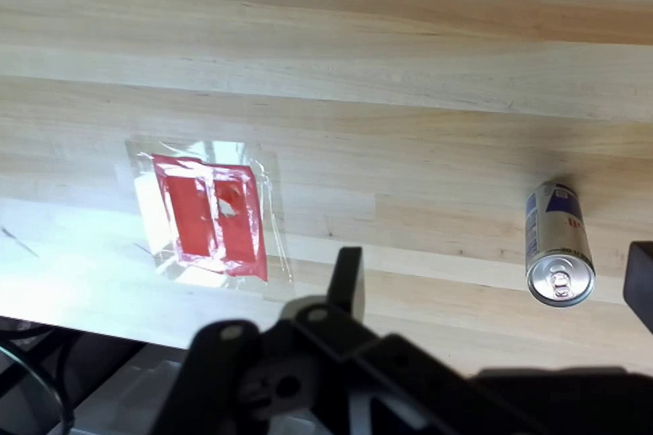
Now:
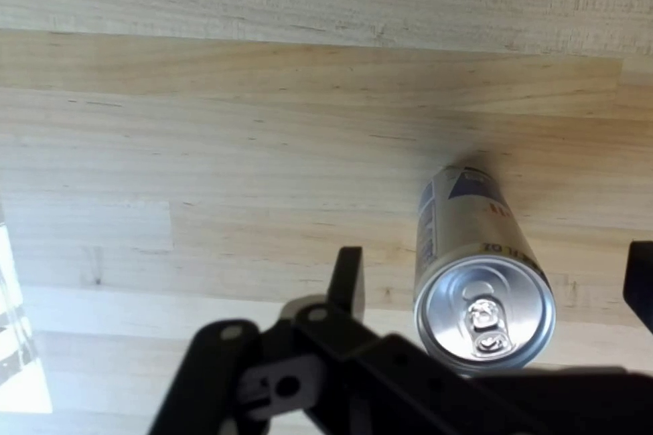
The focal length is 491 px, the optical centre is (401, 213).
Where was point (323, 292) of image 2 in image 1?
[462, 249]
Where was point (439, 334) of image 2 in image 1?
[537, 286]
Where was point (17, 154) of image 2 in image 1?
[292, 163]
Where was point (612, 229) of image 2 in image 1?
[651, 224]
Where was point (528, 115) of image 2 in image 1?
[599, 155]
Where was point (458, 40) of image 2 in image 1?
[557, 110]
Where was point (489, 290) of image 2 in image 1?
[563, 269]
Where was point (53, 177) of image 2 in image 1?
[311, 177]
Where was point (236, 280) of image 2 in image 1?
[411, 239]
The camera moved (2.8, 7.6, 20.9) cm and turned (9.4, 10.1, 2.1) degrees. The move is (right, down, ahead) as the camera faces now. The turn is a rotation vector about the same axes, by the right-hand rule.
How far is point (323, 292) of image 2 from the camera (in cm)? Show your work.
Match in image 1: (462, 249)
Lens distortion: small
Corrected for the turn = (462, 249) rotated by (-9.4, -10.1, -2.1) degrees = (378, 331)
Shift in x = 378 - 323 = 55 px
Pixels from centre = 378 - 401 = -23 px
Depth = (focal length * move right - pixels from centre * move ahead) / shift = (491 * 2.8 - (-23) * 20.9) / 55 = (1374.8 - (-480.7)) / 55 = 1855.5 / 55 = 33.7 cm
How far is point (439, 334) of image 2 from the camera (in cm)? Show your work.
Match in image 1: (537, 286)
Lens distortion: small
Corrected for the turn = (537, 286) rotated by (-9.4, -10.1, -2.1) degrees = (454, 364)
Shift in y = 364 - 334 = 30 px
Pixels from centre = 364 - 213 = 151 px
Depth = (focal length * move down - pixels from centre * move ahead) / shift = (491 * 7.6 - 151 * 20.9) / 30 = (3731.6 - 3155.9) / 30 = 575.7 / 30 = 19.2 cm
